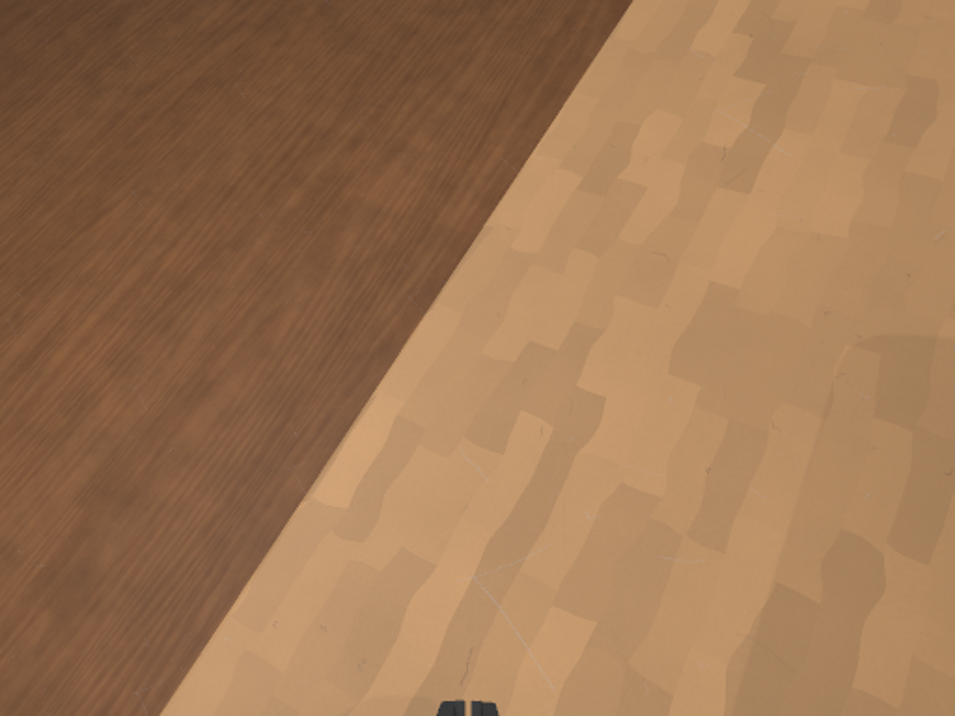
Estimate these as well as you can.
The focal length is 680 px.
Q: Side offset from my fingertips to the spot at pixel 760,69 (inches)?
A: right by 3.7 in
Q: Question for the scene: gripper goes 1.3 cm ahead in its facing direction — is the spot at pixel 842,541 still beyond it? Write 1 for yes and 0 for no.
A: 1
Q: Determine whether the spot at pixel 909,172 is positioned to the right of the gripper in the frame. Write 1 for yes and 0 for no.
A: 1
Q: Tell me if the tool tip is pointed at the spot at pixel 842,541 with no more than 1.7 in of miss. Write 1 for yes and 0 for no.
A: 0
